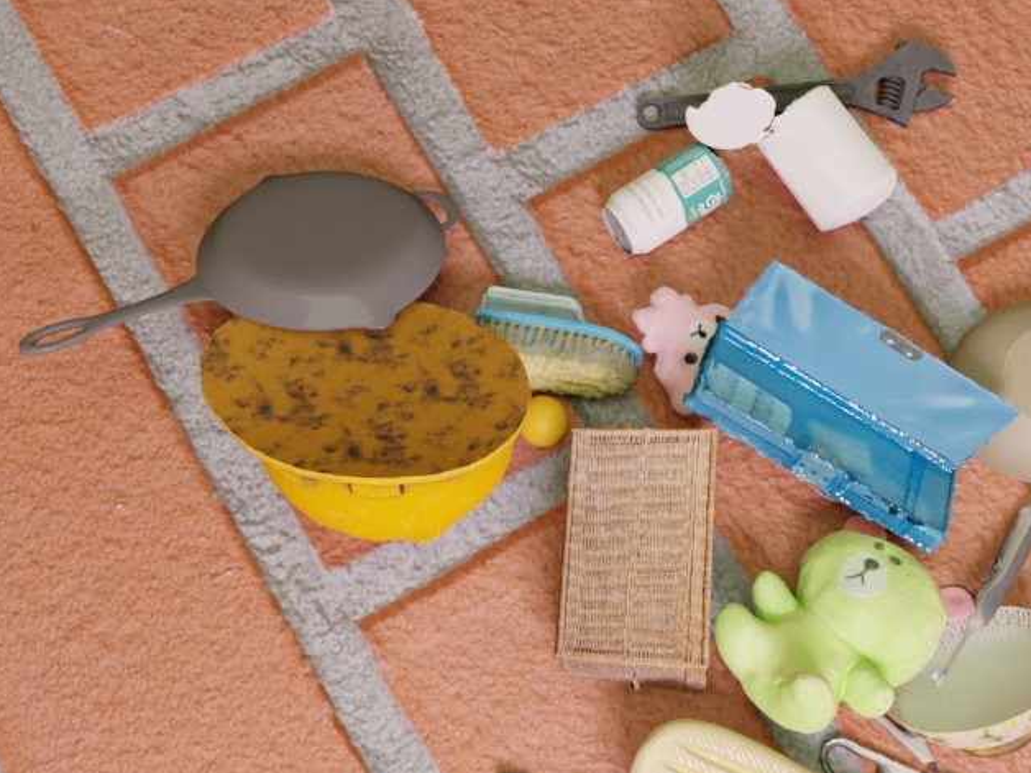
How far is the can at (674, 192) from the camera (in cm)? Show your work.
Opposite edges: (610, 235), (723, 162)
Real size across the view ≈ 11.0 cm
Size in the image = √((723 - 610)² + (235 - 162)²) = 135 px
Focal length ≈ 1510 px
Depth = focal length × real size / size in the image = 1510 × 11.0 / 135 = 123.0 cm
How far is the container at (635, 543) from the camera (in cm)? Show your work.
Opposite edges: (643, 428), (636, 683)
Real size across the view ≈ 19.5 cm
Size in the image = √((643 - 636)² + (683 - 428)²) = 255 px
Depth = focal length × real size / size in the image = 1510 × 19.5 / 255 = 115.5 cm
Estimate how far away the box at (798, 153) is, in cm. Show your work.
Opposite edges: (721, 85), (881, 204)
Real size across the view ≈ 16.0 cm
Size in the image = √((881 - 721)² + (204 - 85)²) = 199 px
Depth = focal length × real size / size in the image = 1510 × 16.0 / 199 = 121.4 cm
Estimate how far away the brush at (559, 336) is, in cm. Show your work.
Opposite edges: (478, 323), (639, 345)
Real size across the view ≈ 13.1 cm
Size in the image = √((639 - 478)² + (345 - 323)²) = 162 px
Depth = focal length × real size / size in the image = 1510 × 13.1 / 162 = 122.1 cm
